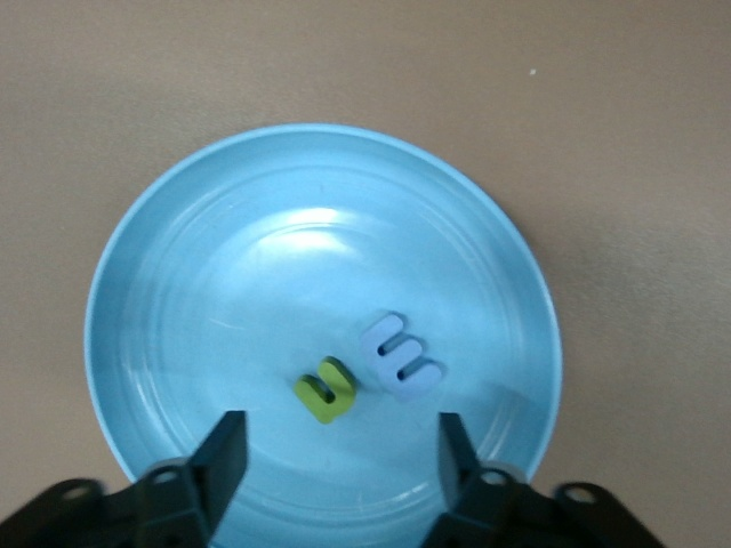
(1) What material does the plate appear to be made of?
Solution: It appears to be plastic.
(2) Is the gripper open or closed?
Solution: It is open.
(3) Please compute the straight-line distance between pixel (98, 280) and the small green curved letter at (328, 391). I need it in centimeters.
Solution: around 10.8cm
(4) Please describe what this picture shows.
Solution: Two black gripper fingers are positioned over a round blue plate on a brownish surface, with a green letter-shaped piece and a light purple letter-shaped piece lying on the plate.
